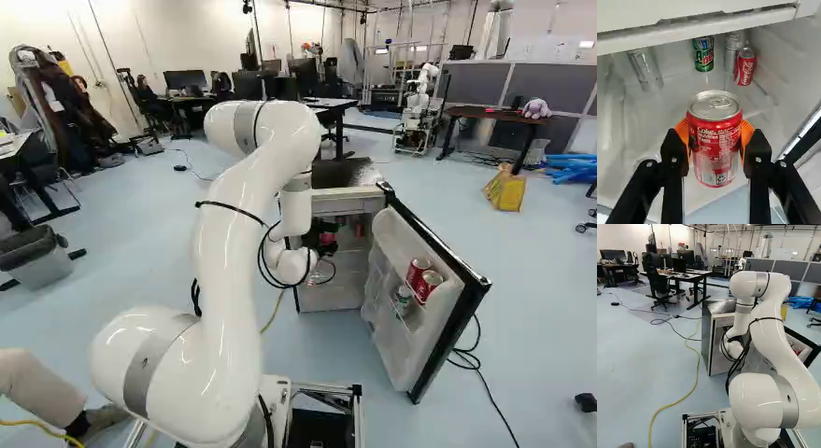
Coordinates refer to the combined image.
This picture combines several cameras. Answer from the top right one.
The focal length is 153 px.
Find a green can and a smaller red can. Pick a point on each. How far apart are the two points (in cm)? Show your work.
Green can: at (703, 54), depth ≈ 46.5 cm
Smaller red can: at (745, 67), depth ≈ 43.2 cm
Offset in the image plane ≈ 13.0 cm
Depth offset = 46.5 - 43.2 = 3.3 cm
Straight-line distance = √(offset in the image plane² + depth offset²) = √(13.0² + 3.3²) = 13.4 cm
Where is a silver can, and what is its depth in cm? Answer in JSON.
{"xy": [733, 48], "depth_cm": 43.3}
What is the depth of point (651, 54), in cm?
38.5
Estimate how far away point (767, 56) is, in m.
0.395
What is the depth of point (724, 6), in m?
0.185
